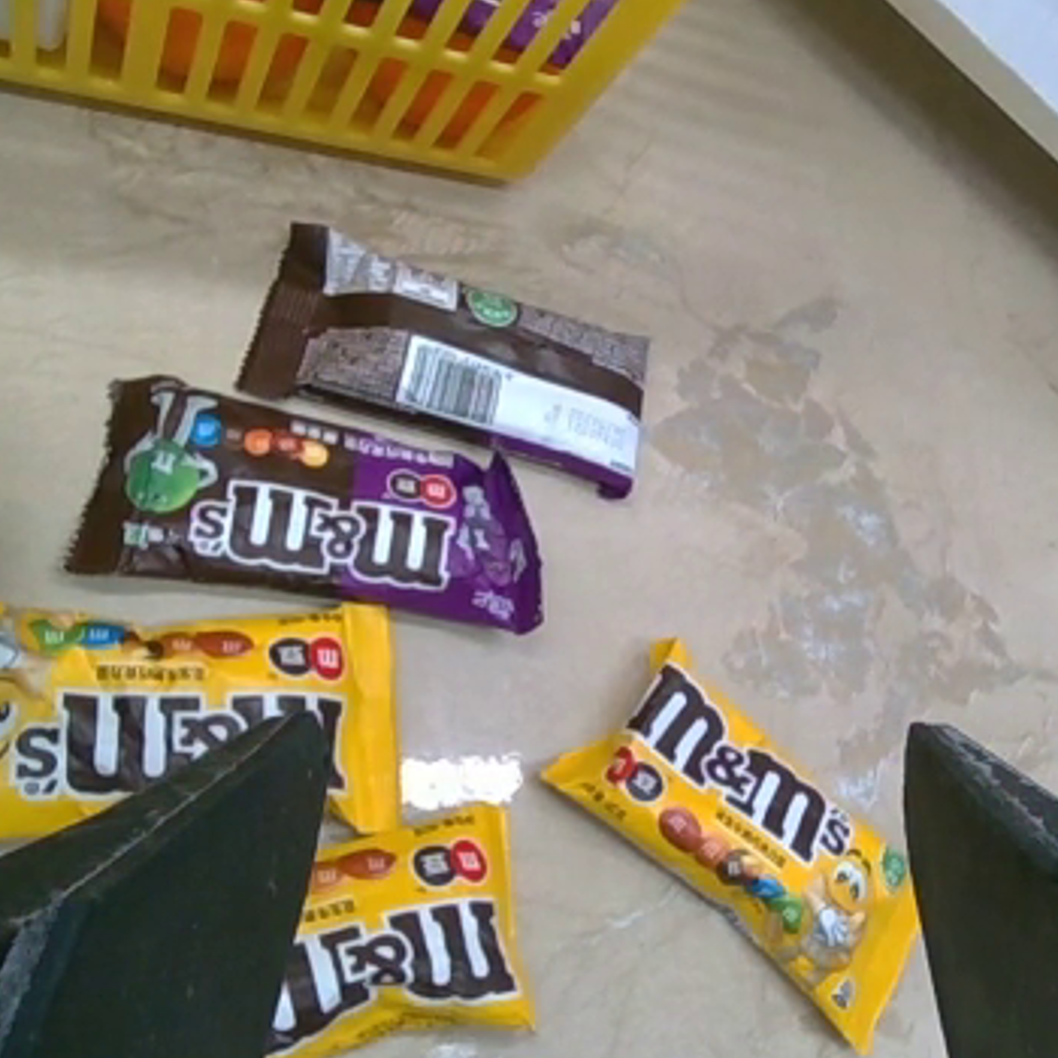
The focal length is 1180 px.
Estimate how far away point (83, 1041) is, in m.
0.087
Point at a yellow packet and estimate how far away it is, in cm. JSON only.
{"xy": [693, 781], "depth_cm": 35.5}
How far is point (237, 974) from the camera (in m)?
0.118
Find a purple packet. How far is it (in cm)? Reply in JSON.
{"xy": [222, 488], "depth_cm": 32.4}
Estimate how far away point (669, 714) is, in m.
0.359
